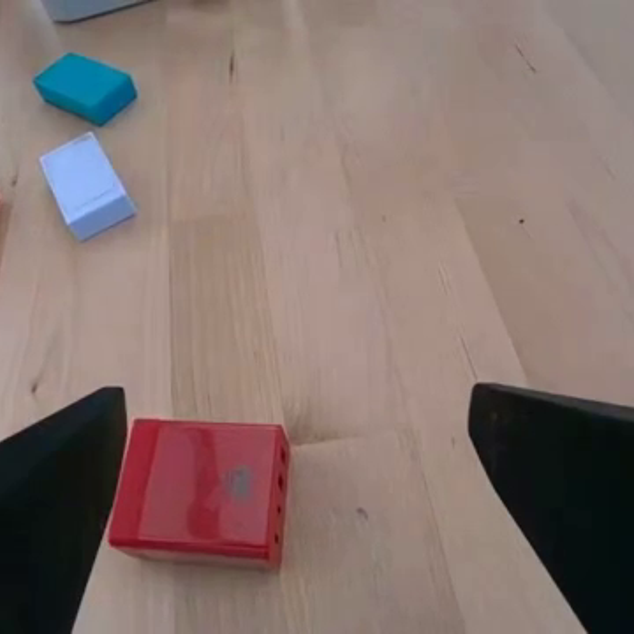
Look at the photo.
right or left: which way should the blue block at column 83, row 87 be moved, in this photo, to come into line with the gripper? Right.
Is the red plug-like block at column 205, row 472 right or left of the gripper's fingertips from this viewpoint? Left.
To place the red plug-like block at column 205, row 472 at the blue block at column 83, row 87, would a person move it down or up in the picture? Up.
Judging by depth from the camera, is the red plug-like block at column 205, row 472 closer or farther than the blue block at column 83, row 87? Closer.
